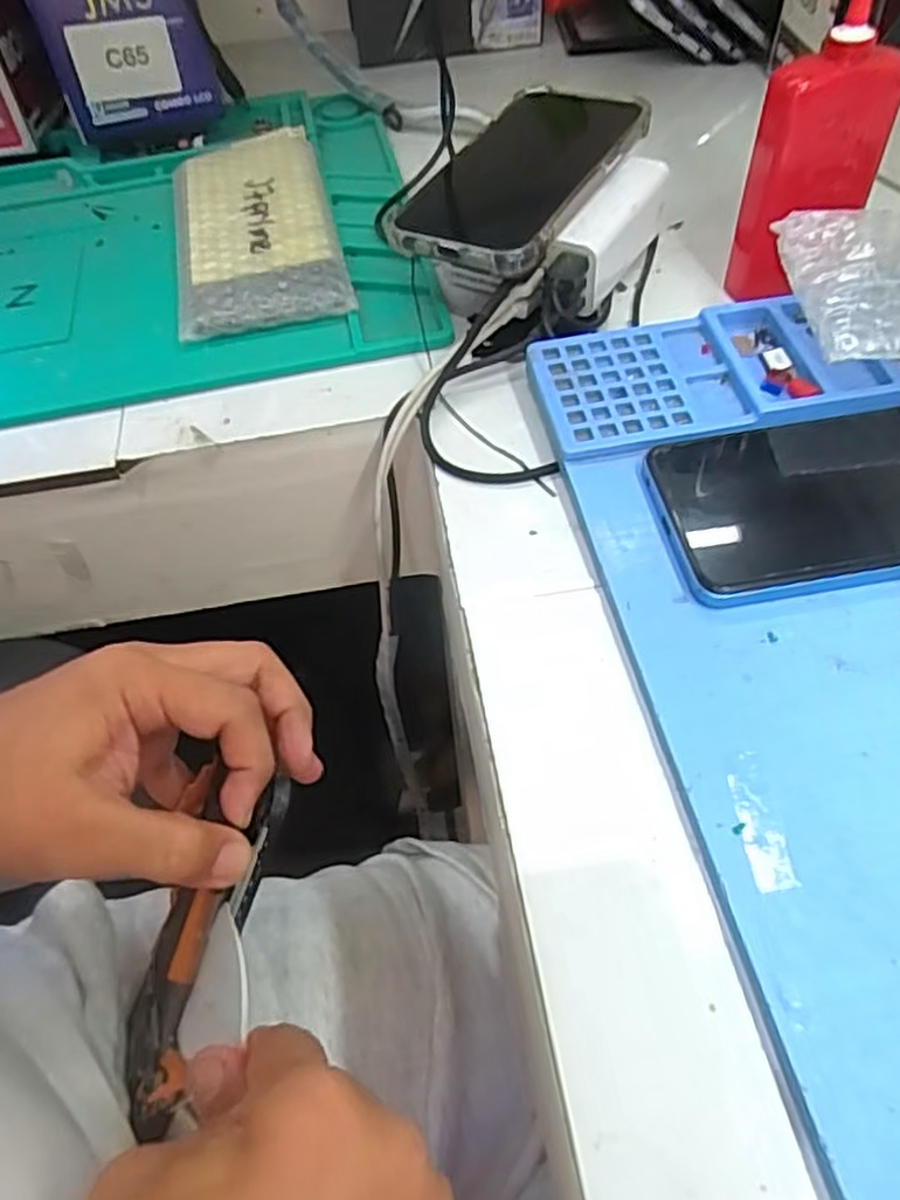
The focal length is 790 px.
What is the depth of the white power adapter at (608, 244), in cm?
39.9
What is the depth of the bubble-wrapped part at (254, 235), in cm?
44.9
